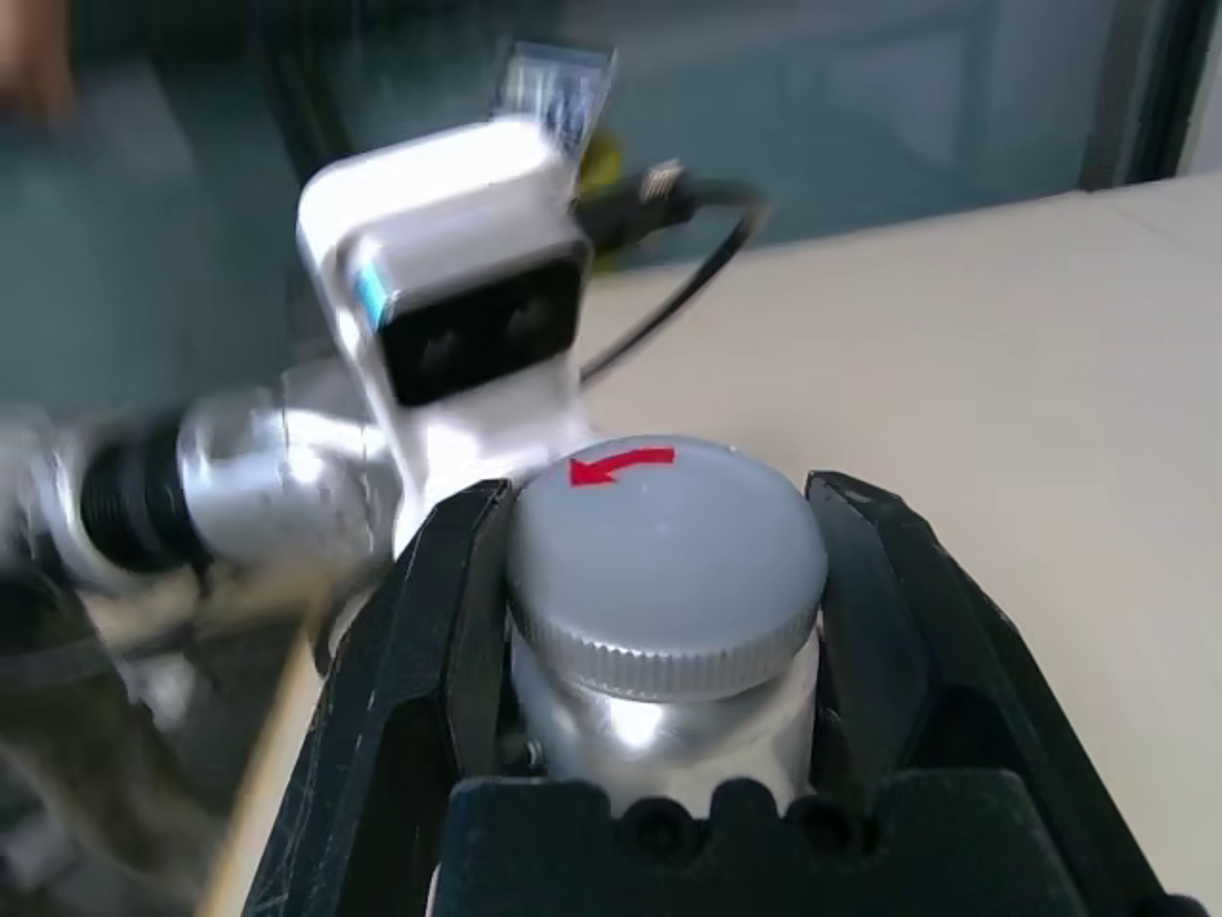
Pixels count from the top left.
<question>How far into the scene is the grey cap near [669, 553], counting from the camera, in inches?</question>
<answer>4.3 inches.</answer>
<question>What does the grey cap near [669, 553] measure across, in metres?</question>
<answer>0.046 metres.</answer>
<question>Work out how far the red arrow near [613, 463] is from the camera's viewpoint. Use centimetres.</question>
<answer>12.7 centimetres.</answer>
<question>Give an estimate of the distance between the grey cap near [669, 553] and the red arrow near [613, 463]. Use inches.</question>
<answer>0.9 inches.</answer>
